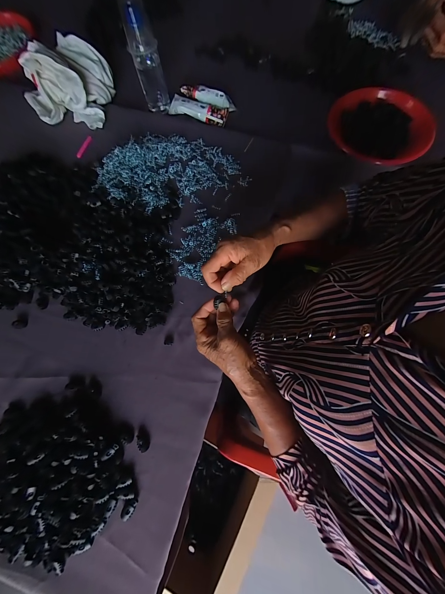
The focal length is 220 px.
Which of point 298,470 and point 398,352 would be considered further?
point 298,470

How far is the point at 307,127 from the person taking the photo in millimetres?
552

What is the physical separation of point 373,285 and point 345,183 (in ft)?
1.757

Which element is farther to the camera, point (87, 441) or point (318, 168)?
point (318, 168)

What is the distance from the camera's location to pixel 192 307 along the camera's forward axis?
417 millimetres

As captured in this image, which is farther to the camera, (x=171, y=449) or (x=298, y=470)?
(x=171, y=449)

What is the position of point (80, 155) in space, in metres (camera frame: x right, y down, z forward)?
(-0.342, -0.340, 0.524)

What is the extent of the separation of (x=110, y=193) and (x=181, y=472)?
53.2 cm

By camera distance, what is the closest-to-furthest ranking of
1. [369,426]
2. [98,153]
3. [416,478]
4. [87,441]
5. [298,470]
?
[416,478] → [369,426] → [298,470] → [87,441] → [98,153]

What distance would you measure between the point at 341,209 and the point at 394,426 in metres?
0.302

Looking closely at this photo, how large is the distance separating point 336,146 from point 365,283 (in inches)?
18.80

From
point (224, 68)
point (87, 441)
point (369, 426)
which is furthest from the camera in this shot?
point (224, 68)

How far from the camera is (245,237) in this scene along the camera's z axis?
0.292 meters

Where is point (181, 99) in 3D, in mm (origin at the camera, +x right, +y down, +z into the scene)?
(-105, -506, 559)

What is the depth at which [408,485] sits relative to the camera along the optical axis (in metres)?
0.149

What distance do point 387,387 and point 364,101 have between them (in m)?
0.694

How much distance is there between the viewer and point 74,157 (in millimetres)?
519

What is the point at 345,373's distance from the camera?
0.656 feet

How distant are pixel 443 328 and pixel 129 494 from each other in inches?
17.57

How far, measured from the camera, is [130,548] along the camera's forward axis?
320 mm

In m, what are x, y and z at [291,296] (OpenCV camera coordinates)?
(0.123, -0.002, 0.389)

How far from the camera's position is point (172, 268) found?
433 mm

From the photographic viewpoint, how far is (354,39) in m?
0.600
